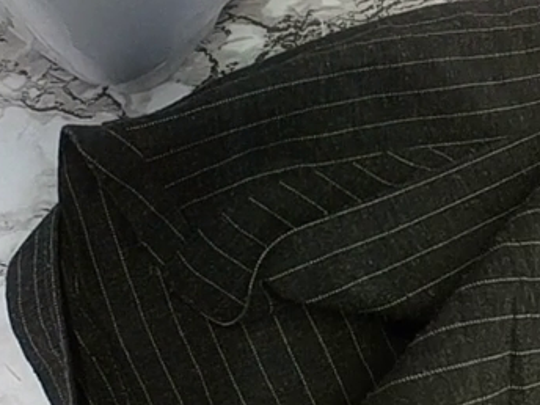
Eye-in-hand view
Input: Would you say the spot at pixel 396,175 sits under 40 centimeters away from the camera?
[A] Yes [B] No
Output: A
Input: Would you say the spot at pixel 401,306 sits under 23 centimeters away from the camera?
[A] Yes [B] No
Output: A
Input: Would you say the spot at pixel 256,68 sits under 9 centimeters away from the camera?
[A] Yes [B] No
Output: B
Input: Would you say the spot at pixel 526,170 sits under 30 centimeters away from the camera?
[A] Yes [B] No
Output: A
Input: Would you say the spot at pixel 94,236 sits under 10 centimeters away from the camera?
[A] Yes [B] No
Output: B
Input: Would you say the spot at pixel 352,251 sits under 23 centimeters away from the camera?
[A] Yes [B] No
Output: A
